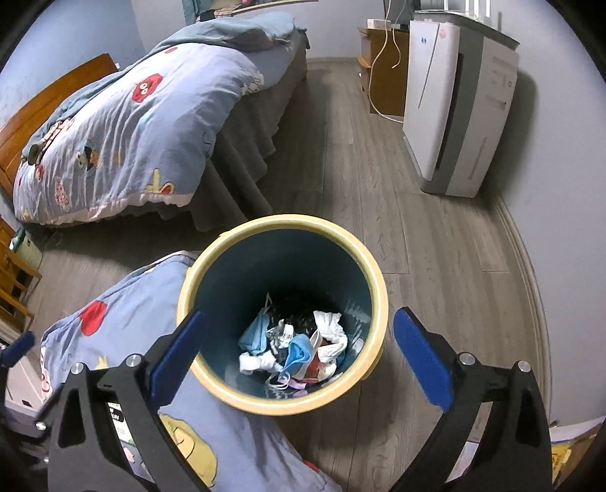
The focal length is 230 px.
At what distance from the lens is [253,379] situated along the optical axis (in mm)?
334

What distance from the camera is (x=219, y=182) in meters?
0.441

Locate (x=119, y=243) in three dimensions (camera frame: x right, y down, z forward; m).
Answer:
(-0.723, -0.019, 0.729)

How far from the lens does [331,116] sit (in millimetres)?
1076

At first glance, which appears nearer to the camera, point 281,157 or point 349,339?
point 349,339

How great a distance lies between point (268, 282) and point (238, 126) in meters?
0.350

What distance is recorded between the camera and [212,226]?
0.528 m

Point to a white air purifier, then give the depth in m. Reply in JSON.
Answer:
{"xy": [455, 114], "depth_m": 0.444}

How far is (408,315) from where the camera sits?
0.314 ft

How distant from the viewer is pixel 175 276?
0.329m

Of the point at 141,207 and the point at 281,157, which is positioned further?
the point at 281,157

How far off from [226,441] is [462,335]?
1.734ft

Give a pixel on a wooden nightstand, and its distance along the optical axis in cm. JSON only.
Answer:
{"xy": [383, 72], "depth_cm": 84.8}

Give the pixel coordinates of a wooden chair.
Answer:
(15, 280)

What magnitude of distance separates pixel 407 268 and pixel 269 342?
387 millimetres

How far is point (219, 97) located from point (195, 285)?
282mm

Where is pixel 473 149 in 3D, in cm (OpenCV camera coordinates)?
(52.2, -29.8, 51.0)

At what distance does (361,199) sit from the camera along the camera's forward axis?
706 millimetres

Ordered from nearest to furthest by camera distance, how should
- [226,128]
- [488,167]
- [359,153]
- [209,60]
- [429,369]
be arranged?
[429,369] < [209,60] < [226,128] < [488,167] < [359,153]

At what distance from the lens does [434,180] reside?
2.114ft
